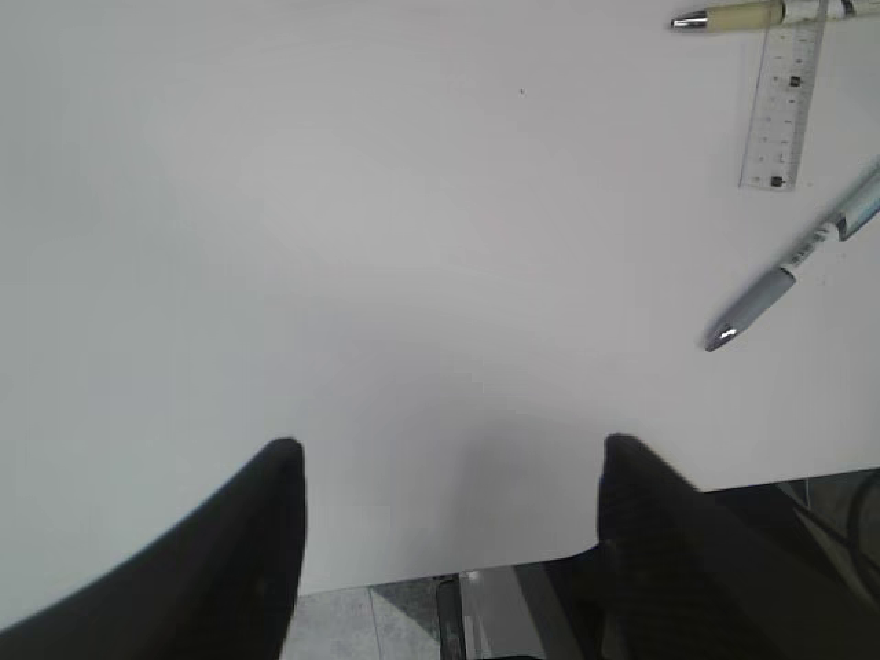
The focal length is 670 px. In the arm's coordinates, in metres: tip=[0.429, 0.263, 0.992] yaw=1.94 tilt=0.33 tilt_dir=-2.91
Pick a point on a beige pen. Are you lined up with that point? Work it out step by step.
Beige pen: pixel (732, 21)
Where the gripper would land: (425, 353)
Error right in the image ≈ 0.152 m
Error up in the image ≈ 0.168 m
Image right, in the arm's axes = (cos(yaw), sin(yaw)) = (cos(1.94), sin(1.94)) = (-0.361, 0.933)
Image up, in the arm's axes = (-sin(yaw), cos(yaw)) = (-0.933, -0.361)
Move = error right · image right + error up · image up = 0.152 · (-0.361, 0.933) + 0.168 · (-0.933, -0.361) = (-0.212, 0.081) m
Target = tip + move = (0.429, 0.263) + (-0.212, 0.081) = (0.217, 0.344) m
Distance to move = √((-0.212)² + 0.081²) = 0.227 m
Lined up (within 0.02 m)? 0.227 ≥ 0.02, so no
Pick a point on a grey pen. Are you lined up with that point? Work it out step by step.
Grey pen: pixel (850, 216)
Where the gripper would land: (425, 353)
Error right in the image ≈ 0.215 m
Error up in the image ≈ 0.071 m
Image right, in the arm's axes = (cos(yaw), sin(yaw)) = (cos(1.94), sin(1.94)) = (-0.361, 0.933)
Image up, in the arm's axes = (-sin(yaw), cos(yaw)) = (-0.933, -0.361)
Move = error right · image right + error up · image up = 0.215 · (-0.361, 0.933) + 0.071 · (-0.933, -0.361) = (-0.144, 0.175) m
Target = tip + move = (0.429, 0.263) + (-0.144, 0.175) = (0.285, 0.438) m
Distance to move = √((-0.144)² + 0.175²) = 0.227 m
Lined up (within 0.02 m)? 0.227 ≥ 0.02, so no
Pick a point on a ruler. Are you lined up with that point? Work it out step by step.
Ruler: pixel (789, 61)
Where the gripper would land: (425, 353)
Error right in the image ≈ 0.186 m
Error up in the image ≈ 0.150 m
Image right, in the arm's axes = (cos(yaw), sin(yaw)) = (cos(1.94), sin(1.94)) = (-0.361, 0.933)
Image up, in the arm's axes = (-sin(yaw), cos(yaw)) = (-0.933, -0.361)
Move = error right · image right + error up · image up = 0.186 · (-0.361, 0.933) + 0.150 · (-0.933, -0.361) = (-0.207, 0.119) m
Target = tip + move = (0.429, 0.263) + (-0.207, 0.119) = (0.222, 0.382) m
Distance to move = √((-0.207)² + 0.119²) = 0.239 m
Lined up (within 0.02 m)? 0.239 ≥ 0.02, so no
